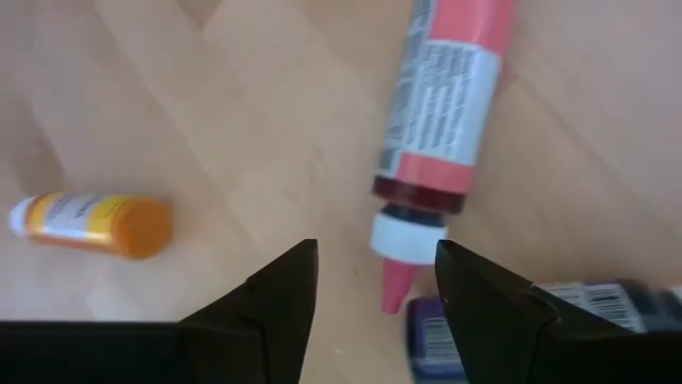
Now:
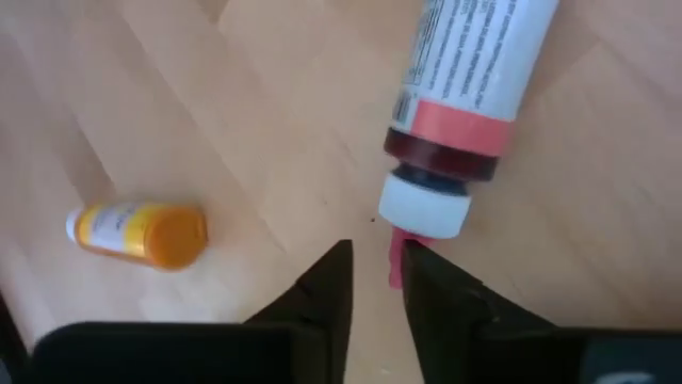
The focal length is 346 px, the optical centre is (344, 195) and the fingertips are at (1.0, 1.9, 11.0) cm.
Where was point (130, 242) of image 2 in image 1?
[94, 230]
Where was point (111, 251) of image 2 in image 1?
[69, 240]
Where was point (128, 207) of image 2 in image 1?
[91, 197]
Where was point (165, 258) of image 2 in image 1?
[130, 248]
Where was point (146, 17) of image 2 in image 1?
[126, 16]
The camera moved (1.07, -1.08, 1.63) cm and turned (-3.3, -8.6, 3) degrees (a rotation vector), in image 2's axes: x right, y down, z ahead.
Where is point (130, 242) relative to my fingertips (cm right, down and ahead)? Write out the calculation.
Same point in image 1: (94, 230)
Lens distortion: small
With the camera's turn undone = (94, 230) rotated by (3.3, 8.6, -3) degrees = (168, 218)
Shift in x = 168 − 130 = 38 px
Pixels from centre = 168 − 344 = -176 px
Depth = (focal length × move right − pixels from centre × move ahead) ÷ shift = (346 × 1.07 − (-176) × 1.63) ÷ 38 = (370.22 − (-286.88)) ÷ 38 = 657.1 ÷ 38 = 17.3 cm
Right of the camera = (x − centre x) × depth ÷ focal length = (130 − 344) × 17.3 ÷ 346 = -10.7 cm
Down from the camera = (y − centre y) × depth ÷ focal length = (242 − 195) × 17.3 ÷ 346 = 2.4 cm
From the fingertips = (right, down, depth) − fingertips = (-10.7, 2.4, 17.3) − (1.0, 1.9, 11.0) = (-11.7, 0.5, 6.3) cm
Would closing now pinch that exact spot? no
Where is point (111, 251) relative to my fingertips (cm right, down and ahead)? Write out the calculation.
Same point in image 1: (69, 240)
Lens distortion: small
With the camera's turn undone = (69, 240) rotated by (3.3, 8.6, -3) degrees = (148, 228)
Shift in x = 148 − 111 = 37 px
Pixels from centre = 148 − 344 = -196 px
Depth = (focal length × move right − pixels from centre × move ahead) ÷ shift = (346 × 1.07 − (-196) × 1.63) ÷ 37 = (370.22 − (-319.48)) ÷ 37 = 689.7 ÷ 37 = 18.6 cm
Right of the camera ≈ -12.7 cm
Down from the camera ≈ 3.0 cm
From the fingertips = (right, down, depth) − fingertips = (-12.7, 3.0, 18.6) − (1.0, 1.9, 11.0) = (-13.7, 1.1, 7.6) cm
Would closing now pinch that exact spot? no
